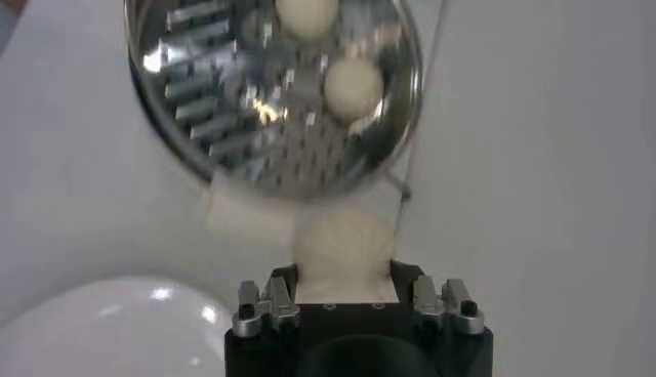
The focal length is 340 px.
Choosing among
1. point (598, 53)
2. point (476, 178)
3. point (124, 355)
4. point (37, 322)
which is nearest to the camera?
point (37, 322)

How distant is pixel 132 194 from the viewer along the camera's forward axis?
43.6 cm

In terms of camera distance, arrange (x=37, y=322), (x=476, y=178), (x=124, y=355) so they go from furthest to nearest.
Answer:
(x=476, y=178)
(x=124, y=355)
(x=37, y=322)

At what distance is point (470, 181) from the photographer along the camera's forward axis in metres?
0.623

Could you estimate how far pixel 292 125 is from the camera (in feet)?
1.291

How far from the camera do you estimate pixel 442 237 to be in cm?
60.8

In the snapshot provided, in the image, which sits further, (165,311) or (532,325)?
(532,325)

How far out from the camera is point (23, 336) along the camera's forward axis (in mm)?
366

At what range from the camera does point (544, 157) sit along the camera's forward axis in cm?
68.8

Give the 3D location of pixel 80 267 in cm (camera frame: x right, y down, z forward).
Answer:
(-30.3, 8.9, 40.5)

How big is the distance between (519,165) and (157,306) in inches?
26.04

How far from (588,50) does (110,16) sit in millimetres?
943

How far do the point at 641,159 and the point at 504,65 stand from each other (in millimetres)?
464

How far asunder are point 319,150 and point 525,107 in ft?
1.612

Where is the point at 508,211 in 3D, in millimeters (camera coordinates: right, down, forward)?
(338, 32, 638)

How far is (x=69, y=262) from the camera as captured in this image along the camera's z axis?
0.401 m

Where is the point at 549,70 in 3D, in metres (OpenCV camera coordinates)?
(0.457, -0.260, 0.697)

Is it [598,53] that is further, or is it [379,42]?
[598,53]

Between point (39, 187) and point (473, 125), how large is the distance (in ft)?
2.173

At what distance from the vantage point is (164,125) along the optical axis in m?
0.308

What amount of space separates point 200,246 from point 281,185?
0.563 feet

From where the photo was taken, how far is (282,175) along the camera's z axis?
38.6 centimetres

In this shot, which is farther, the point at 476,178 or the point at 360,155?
the point at 476,178
